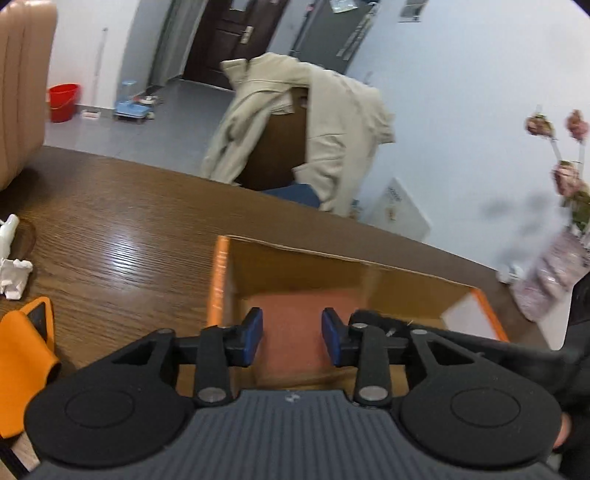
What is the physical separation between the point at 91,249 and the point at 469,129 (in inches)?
49.36

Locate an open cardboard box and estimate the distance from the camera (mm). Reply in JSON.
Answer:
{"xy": [332, 266], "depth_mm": 247}

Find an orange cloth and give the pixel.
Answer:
[22,354]

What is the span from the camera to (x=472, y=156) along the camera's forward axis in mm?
881

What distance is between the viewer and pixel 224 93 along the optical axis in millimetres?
3550

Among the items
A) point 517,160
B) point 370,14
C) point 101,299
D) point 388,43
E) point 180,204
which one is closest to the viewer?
point 101,299

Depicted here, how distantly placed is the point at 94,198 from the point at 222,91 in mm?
4116

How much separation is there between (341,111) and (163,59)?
10.684 ft

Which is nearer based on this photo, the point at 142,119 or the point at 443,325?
the point at 443,325

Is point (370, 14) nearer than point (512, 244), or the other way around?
point (512, 244)

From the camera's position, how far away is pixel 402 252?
448 mm

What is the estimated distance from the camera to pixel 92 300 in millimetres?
184

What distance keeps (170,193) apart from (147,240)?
93 millimetres

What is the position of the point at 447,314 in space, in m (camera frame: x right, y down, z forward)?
(0.218, 0.097, 0.341)

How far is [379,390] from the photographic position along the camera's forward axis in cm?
6.1

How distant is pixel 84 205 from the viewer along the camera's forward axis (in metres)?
0.248

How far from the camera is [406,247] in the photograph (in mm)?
467

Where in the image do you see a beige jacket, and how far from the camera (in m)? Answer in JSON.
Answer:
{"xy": [325, 125], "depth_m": 0.822}

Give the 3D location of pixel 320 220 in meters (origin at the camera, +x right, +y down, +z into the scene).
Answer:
(0.041, -0.039, 0.416)

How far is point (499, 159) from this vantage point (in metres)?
0.749
